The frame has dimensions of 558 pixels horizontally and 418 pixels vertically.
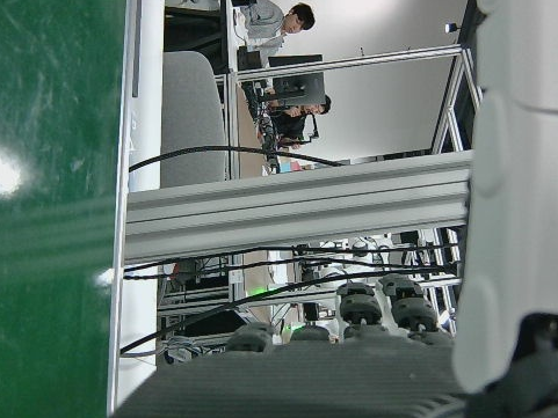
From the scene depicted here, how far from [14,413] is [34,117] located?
0.421ft

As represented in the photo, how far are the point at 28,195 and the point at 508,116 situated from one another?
221 mm

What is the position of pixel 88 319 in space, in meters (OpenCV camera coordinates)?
(-0.100, 0.058, 0.291)

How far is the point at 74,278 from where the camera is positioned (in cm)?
27.9

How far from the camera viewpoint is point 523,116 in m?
0.072

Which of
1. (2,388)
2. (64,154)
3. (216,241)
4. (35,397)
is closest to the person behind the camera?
(2,388)

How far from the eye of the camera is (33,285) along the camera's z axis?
9.49 inches

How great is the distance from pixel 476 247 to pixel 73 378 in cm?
24.3

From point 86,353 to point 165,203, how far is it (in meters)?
0.231

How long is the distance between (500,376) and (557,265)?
17mm

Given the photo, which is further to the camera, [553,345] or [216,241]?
[216,241]

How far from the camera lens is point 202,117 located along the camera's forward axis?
1.535 m

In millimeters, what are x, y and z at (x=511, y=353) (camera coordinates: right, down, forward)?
(31, 20, 71)

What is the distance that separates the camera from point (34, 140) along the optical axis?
0.826 feet

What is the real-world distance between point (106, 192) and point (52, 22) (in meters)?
0.100

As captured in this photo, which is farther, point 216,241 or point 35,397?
point 216,241

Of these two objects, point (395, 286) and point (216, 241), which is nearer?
point (395, 286)

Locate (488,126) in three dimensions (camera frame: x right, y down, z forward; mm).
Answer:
(31, -12, 77)

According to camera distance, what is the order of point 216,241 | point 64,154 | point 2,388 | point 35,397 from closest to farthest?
point 2,388 < point 35,397 < point 64,154 < point 216,241

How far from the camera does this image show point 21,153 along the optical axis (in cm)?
24.0

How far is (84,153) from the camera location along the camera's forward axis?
0.993 ft

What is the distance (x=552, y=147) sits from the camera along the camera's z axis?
0.229 feet

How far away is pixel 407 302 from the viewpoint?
224 millimetres
